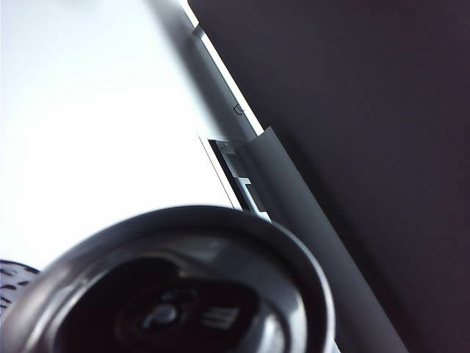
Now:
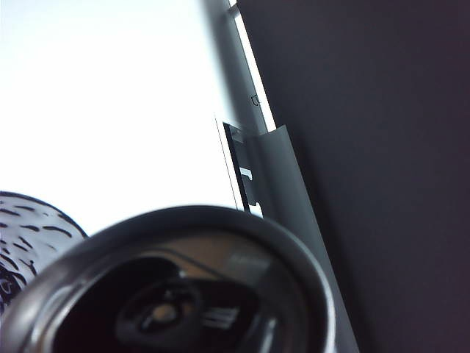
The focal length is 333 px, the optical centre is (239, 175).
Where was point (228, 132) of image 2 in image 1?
[216, 148]
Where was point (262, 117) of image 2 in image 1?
[248, 123]
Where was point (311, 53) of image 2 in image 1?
[278, 50]
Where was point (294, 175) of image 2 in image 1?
[291, 172]
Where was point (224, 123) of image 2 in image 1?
[209, 140]
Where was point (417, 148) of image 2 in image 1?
[402, 113]
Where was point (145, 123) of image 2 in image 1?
[126, 159]
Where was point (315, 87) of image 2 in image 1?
[290, 81]
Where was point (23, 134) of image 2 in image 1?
[4, 199]
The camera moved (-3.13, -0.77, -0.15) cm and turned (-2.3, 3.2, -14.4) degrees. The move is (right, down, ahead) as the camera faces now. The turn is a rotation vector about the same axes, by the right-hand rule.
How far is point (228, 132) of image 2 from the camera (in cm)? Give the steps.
In image 1: (216, 148)
Lens distortion: small
With the camera's turn undone = (216, 148) rotated by (2.3, -3.2, 14.4) degrees = (206, 127)
Shift in x = 206 - 228 = -22 px
Pixels from centre = 206 - 239 = -33 px
Depth = (focal length · move right - pixels from centre · move ahead) / shift = (333 · (-3.13) - (-33) · (-0.15)) / (-22) = (-1042.29 - 4.95) / (-22) = -1047.24 / (-22) = 47.6 cm
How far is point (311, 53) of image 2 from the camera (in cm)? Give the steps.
In image 1: (278, 50)
Lens distortion: small
With the camera's turn undone = (278, 50) rotated by (2.3, -3.2, 14.4) degrees = (292, 47)
Shift in x = 292 - 311 = -19 px
Pixels from centre = 292 - 239 = 53 px
Depth = (focal length · move right - pixels from centre · move ahead) / shift = (333 · (-3.13) - 53 · (-0.15)) / (-19) = (-1042.29 - (-7.95)) / (-19) = -1034.34 / (-19) = 54.4 cm
